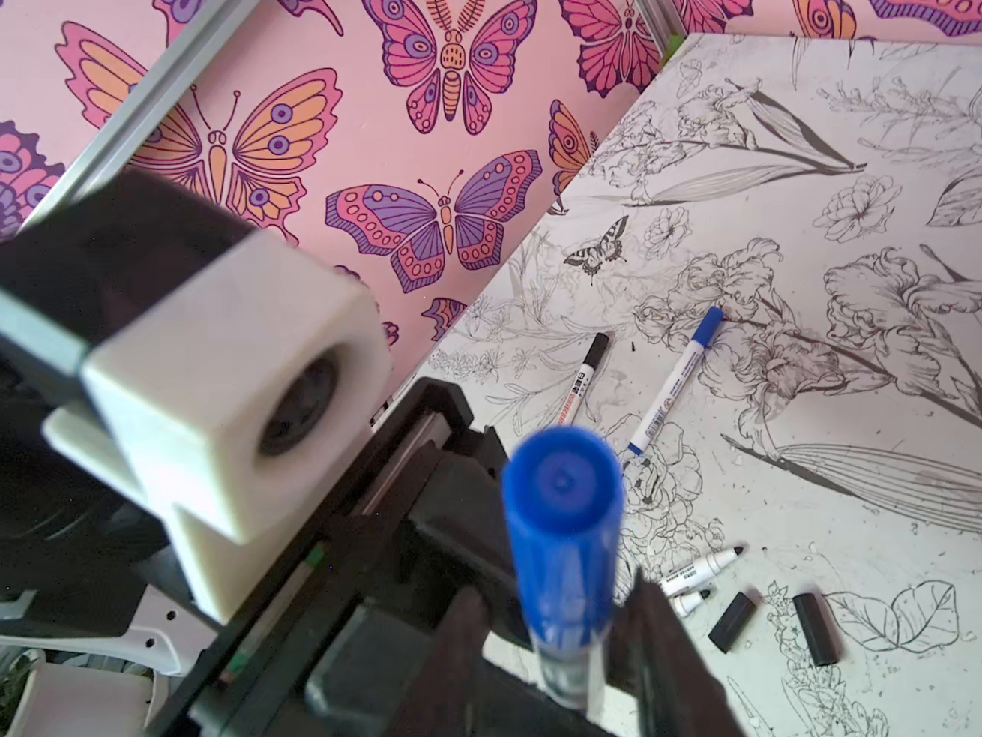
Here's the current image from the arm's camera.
Sorting detections by x ascending, would the blue cap near x=705, y=332 come before or after an object sitting exactly at the image centre?
A) before B) after
Answer:
B)
Sweeping upward from the bottom border of the picture, would the black cap near x=735, y=620 be reached after the blue cap near x=705, y=332?
A) no B) yes
Answer:
A)
